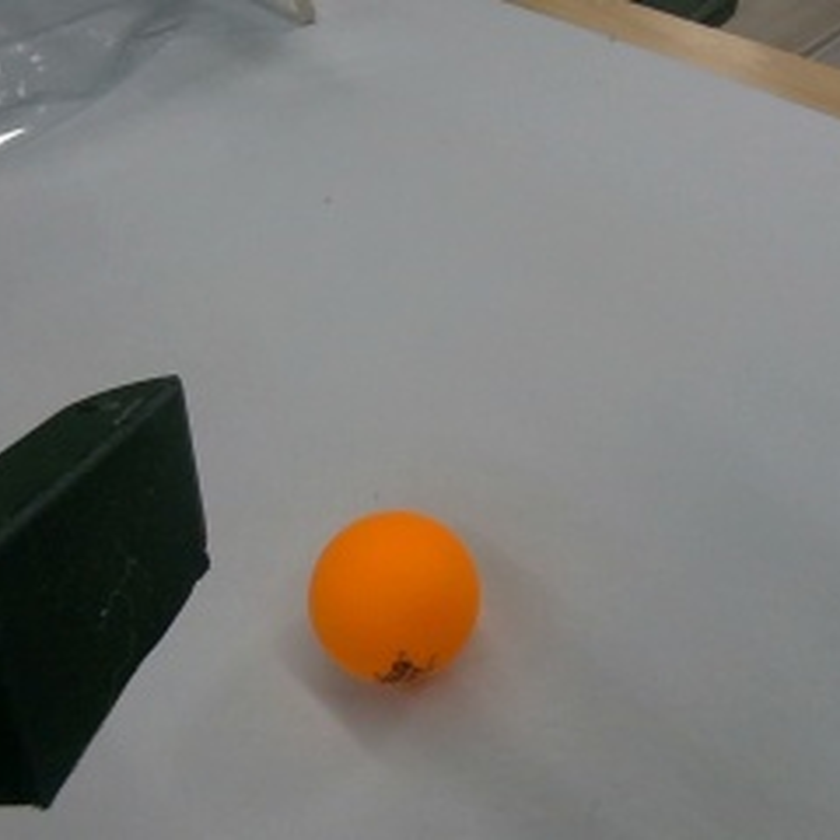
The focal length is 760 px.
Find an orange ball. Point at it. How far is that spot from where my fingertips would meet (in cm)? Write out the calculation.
Where the fingertips would meet: at (562, 478), depth ≈ 11.2 cm
Orange ball: at (393, 586), depth ≈ 16.8 cm
Forward = object depth - fingertip depth = 16.8 - 11.2 = 5.6 cm
Right of the fingertips ≈ -3.3 cm
Down from the fingertips ≈ 2.8 cm
Straight-line distance = √(forward² + right² + down²) = √(5.6² + (-3.3)² + 2.8²) = 7.1 cm
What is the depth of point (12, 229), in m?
0.30
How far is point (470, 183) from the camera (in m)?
0.33
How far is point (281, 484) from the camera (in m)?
0.22
